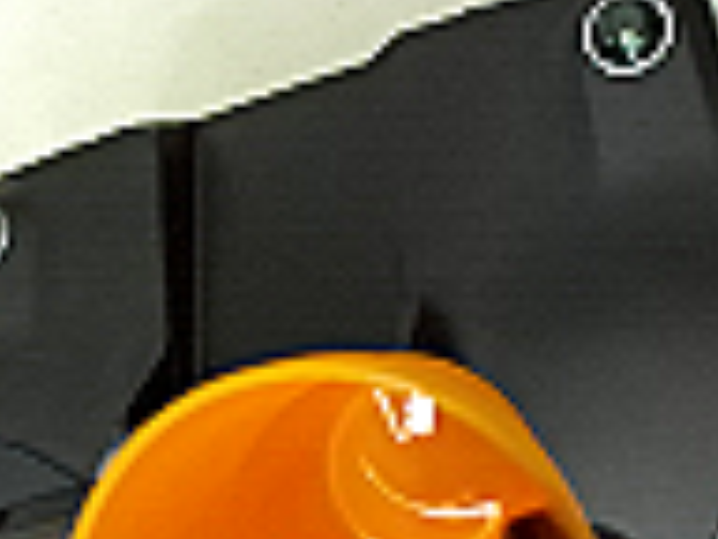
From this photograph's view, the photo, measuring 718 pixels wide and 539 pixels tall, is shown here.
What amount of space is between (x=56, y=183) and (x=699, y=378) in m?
0.521

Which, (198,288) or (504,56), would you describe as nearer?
(504,56)

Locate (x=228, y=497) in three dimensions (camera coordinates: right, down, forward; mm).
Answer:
(-26, 47, 146)

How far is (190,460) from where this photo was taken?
0.136 metres

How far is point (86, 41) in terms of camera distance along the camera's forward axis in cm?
97.2

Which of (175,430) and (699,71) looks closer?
(175,430)

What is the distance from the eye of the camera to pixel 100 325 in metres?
0.558

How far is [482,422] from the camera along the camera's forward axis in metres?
0.119

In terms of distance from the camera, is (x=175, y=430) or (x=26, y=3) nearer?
(x=175, y=430)

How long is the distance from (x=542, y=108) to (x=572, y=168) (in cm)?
4.5

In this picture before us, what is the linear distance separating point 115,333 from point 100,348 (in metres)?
0.018

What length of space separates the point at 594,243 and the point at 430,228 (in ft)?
0.350

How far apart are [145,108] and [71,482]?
1.784 feet

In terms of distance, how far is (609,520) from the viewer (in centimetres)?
36.7

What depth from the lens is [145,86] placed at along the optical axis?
93.0 cm

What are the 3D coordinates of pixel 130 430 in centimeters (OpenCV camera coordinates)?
(-16.2, 11.6, 52.1)

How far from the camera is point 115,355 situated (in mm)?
546

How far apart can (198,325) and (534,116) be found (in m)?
0.303

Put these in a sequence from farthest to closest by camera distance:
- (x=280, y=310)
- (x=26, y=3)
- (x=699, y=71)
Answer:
(x=26, y=3) → (x=280, y=310) → (x=699, y=71)

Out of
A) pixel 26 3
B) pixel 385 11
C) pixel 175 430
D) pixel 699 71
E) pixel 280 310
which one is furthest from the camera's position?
pixel 26 3

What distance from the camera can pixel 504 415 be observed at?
0.426ft

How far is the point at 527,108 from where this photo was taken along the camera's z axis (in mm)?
425

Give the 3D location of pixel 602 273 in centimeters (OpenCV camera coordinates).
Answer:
(14.7, 0.3, 39.5)
